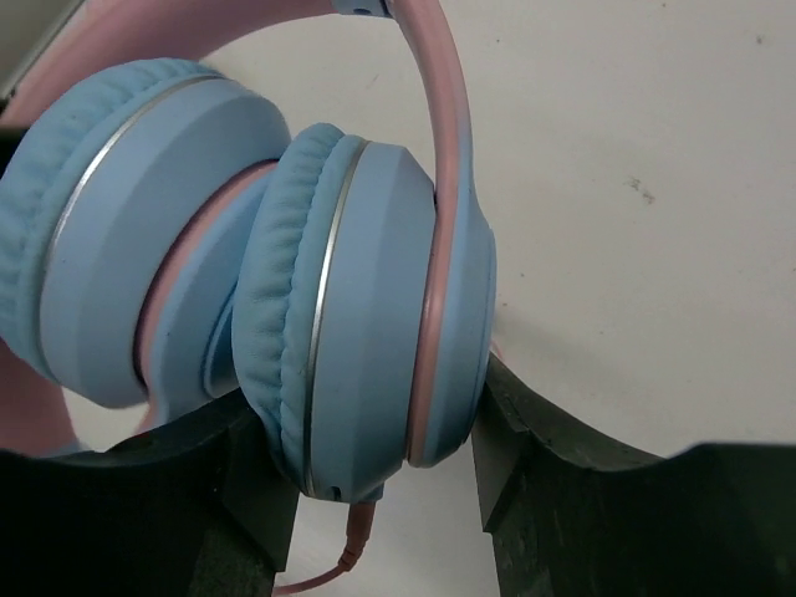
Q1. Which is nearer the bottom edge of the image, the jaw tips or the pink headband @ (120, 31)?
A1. the jaw tips

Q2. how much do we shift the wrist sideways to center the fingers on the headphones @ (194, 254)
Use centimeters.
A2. left by 4.0cm

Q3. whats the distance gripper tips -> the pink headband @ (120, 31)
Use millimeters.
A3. about 110mm

